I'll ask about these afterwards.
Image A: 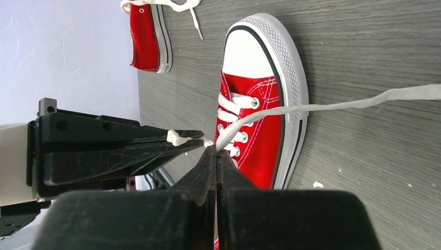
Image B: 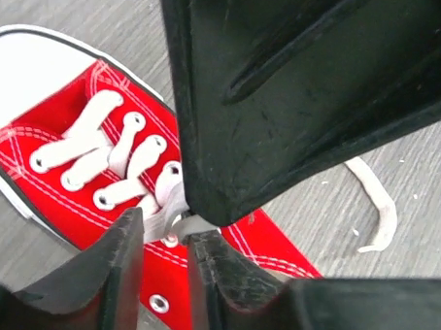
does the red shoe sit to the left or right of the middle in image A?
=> left
